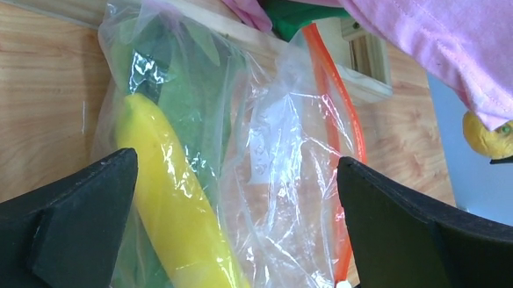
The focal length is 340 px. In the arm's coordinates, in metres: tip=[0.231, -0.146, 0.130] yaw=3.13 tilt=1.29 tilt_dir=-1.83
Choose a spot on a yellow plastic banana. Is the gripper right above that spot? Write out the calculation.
Yellow plastic banana: pixel (191, 247)
Spot straight below the gripper: (196, 170)
Offset right in the image ≈ 0.001 m
Offset up in the image ≈ -0.036 m
Image right, in the arm's axes = (cos(yaw), sin(yaw)) = (cos(3.13), sin(3.13)) = (-1.000, 0.012)
Image up, in the arm's axes = (-sin(yaw), cos(yaw)) = (-0.012, -1.000)
Move = offset right · image right + offset up · image up = 0.001 · (-1.000, 0.012) + (-0.036) · (-0.012, -1.000) = (-0.001, 0.036) m
Goal = tip + move = (0.231, -0.146) + (-0.001, 0.036) = (0.230, -0.110) m
Length of the move = √((-0.001)² + 0.036²) = 0.036 m
Lined up (within 0.02 m)? 0.036 ≥ 0.02, so no
